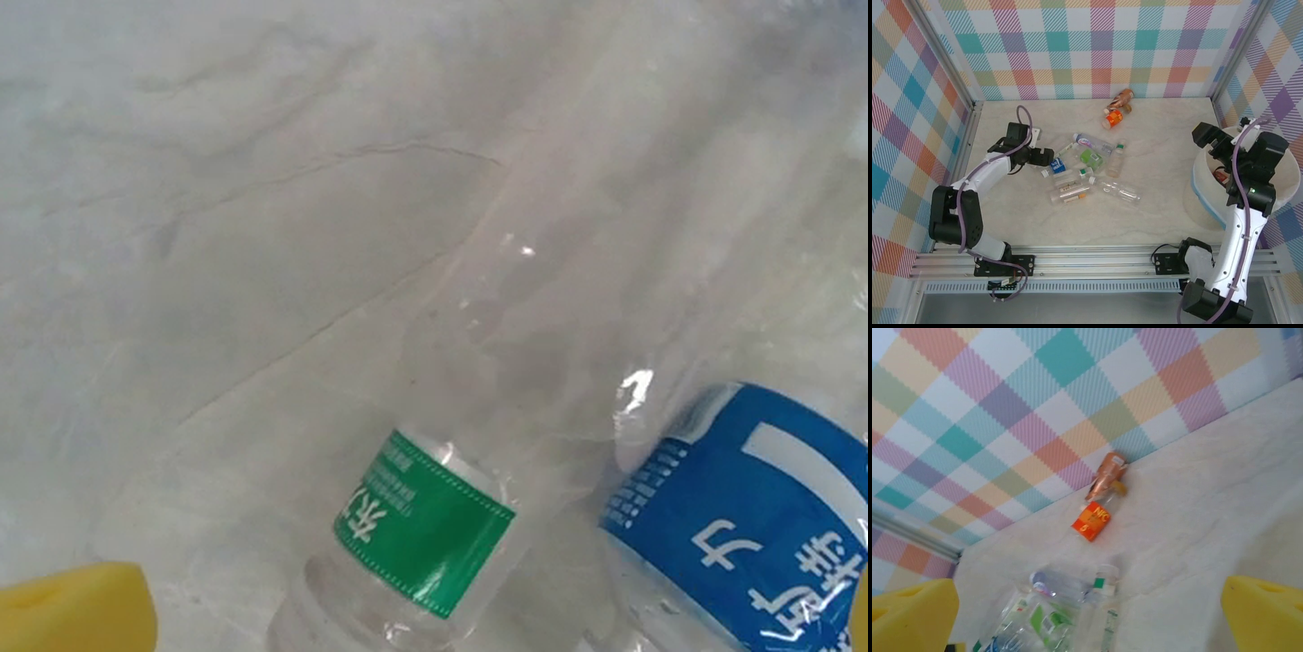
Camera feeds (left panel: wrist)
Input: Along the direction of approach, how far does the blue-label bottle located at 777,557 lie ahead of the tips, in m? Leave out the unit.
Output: 0.034
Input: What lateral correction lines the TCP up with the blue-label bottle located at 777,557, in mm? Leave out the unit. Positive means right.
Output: +53
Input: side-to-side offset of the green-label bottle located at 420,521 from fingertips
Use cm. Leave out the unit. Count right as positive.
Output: -1.6
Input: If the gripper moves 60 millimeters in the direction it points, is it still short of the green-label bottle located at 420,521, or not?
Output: nope
